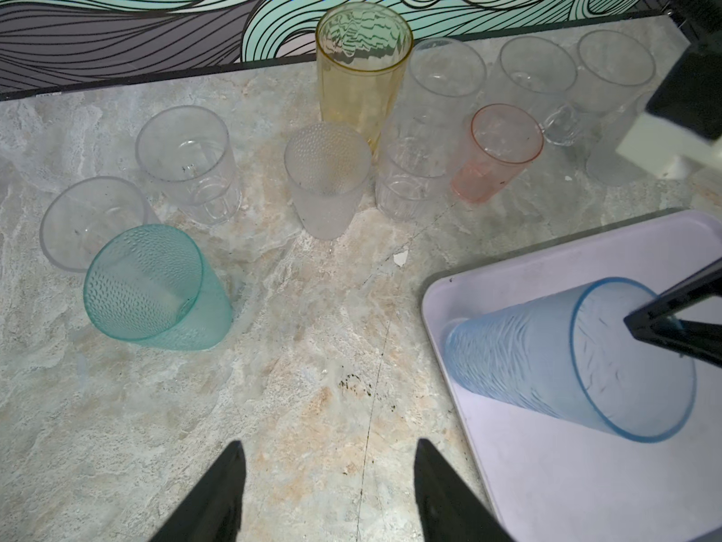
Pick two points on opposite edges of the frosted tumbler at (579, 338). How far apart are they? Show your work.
Actual size ≈ 7.8 cm
Opposite edges: (556, 417), (596, 281)
Size in the image = √((596 − 556)² + (417 − 281)²) = 142 px
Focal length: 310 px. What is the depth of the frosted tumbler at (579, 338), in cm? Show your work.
Depth = focal length × actual size / size in the image = 310 × 7.8 / 142 = 17.0 cm
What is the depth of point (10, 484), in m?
0.263
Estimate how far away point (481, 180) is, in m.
0.326
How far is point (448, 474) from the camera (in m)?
0.077
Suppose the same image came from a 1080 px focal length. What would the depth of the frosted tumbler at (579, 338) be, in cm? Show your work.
Depth = focal length × actual size / size in the image = 1080 × 7.8 / 142 = 59.3 cm
